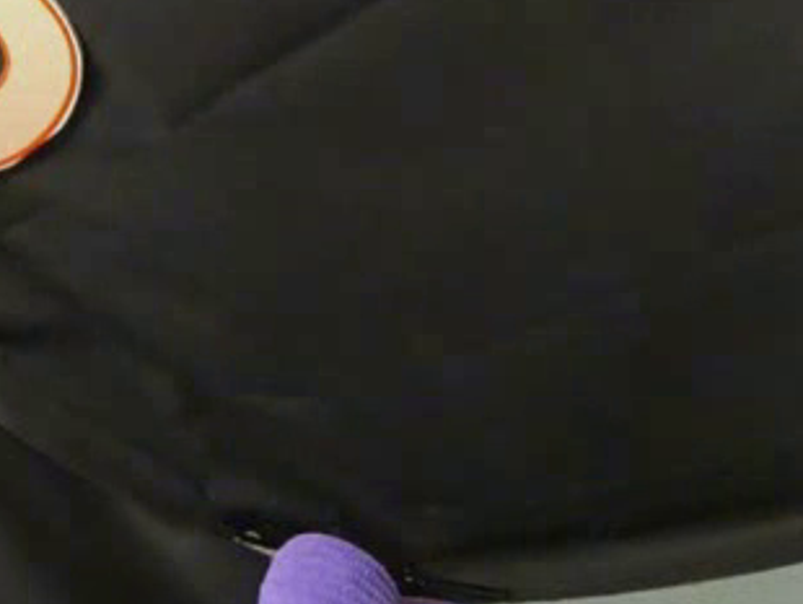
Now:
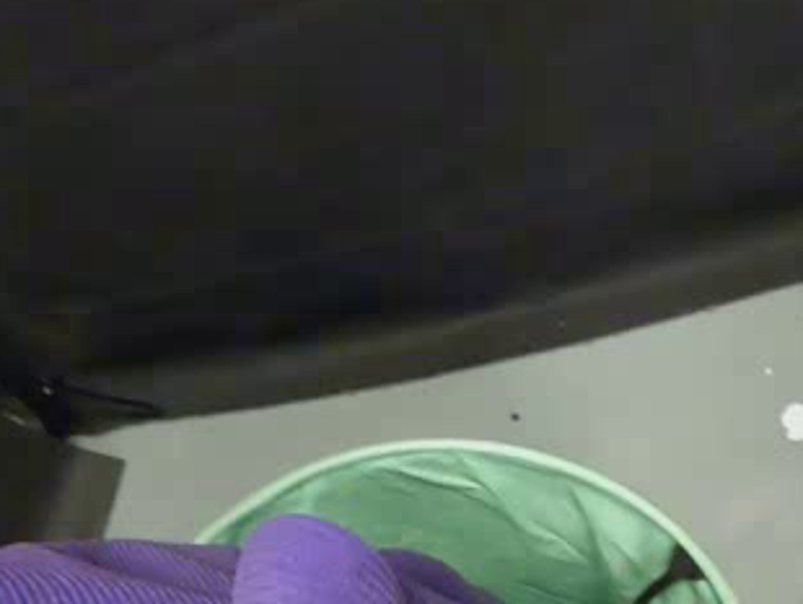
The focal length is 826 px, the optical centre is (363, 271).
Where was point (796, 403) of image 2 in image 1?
out of view
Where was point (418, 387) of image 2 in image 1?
[766, 579]
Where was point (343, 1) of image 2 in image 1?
[717, 259]
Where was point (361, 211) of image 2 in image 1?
[728, 433]
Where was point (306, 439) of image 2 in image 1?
out of view
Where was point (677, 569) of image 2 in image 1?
out of view
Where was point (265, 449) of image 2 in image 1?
out of view
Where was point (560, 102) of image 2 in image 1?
out of view
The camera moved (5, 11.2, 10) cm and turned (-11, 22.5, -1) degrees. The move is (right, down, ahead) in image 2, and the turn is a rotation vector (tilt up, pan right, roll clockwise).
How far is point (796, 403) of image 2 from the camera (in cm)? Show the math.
Same point in image 1: out of view, so can't triangulate
Depth by eye ≈ 100.1 cm
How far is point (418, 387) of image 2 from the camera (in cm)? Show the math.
Same point in image 1: (766, 579)
Lens distortion: too large to triangulate
Depth by eye ≈ 121.0 cm
